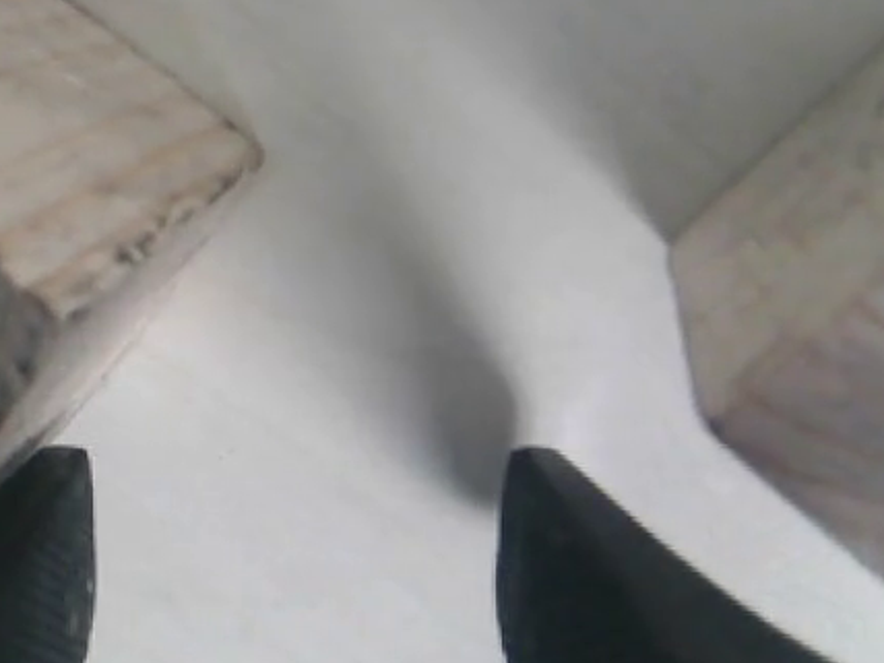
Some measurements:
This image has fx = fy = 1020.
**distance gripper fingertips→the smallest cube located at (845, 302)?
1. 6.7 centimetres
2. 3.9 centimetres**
1. 6.7 centimetres

